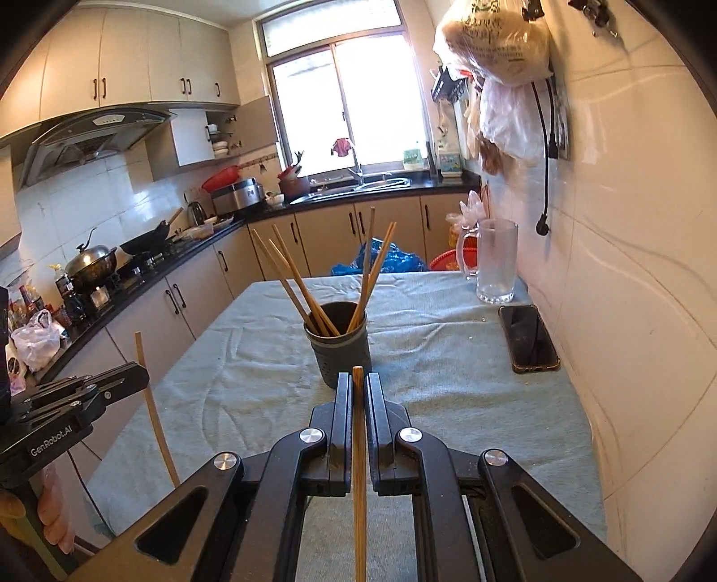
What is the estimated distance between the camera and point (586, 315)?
41.3 centimetres

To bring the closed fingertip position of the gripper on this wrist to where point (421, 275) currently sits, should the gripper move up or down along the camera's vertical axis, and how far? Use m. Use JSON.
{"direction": "up", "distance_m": 0.117}

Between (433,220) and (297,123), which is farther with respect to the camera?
(297,123)

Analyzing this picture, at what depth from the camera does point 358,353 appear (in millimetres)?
351

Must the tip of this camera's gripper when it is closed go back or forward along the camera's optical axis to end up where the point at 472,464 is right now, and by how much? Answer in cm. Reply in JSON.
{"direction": "back", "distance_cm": 6.3}

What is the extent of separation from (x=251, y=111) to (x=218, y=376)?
7.141ft

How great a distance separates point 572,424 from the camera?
0.240 m

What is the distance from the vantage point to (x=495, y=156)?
82.2 centimetres

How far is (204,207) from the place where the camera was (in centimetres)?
184.2

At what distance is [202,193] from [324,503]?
2282 millimetres

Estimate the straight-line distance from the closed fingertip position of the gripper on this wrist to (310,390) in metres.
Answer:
0.278

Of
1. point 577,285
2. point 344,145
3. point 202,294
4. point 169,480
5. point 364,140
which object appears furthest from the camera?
point 364,140

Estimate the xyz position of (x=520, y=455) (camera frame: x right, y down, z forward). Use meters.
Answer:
(0.187, 0.164, 0.234)

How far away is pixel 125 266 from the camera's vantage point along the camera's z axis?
1164 mm

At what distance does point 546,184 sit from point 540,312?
0.366 metres

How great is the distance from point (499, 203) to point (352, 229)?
0.838m

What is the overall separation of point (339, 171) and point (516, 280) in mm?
1797

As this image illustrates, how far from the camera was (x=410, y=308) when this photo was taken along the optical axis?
1.725 ft

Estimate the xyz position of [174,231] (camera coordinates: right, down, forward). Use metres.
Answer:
(-1.227, -0.534, 1.537)

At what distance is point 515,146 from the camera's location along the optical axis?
1.643 feet

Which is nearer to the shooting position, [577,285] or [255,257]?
[577,285]

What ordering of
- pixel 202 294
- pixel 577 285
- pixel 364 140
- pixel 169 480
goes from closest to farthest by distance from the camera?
pixel 169 480 < pixel 577 285 < pixel 202 294 < pixel 364 140

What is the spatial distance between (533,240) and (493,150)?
40.9 centimetres

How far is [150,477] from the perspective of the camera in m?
0.257

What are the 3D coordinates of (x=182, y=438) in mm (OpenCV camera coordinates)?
(-259, 196, 322)

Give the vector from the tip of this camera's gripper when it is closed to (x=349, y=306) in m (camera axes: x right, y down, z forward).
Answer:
(-0.007, -0.040, 0.251)

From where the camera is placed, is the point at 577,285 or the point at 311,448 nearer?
the point at 311,448
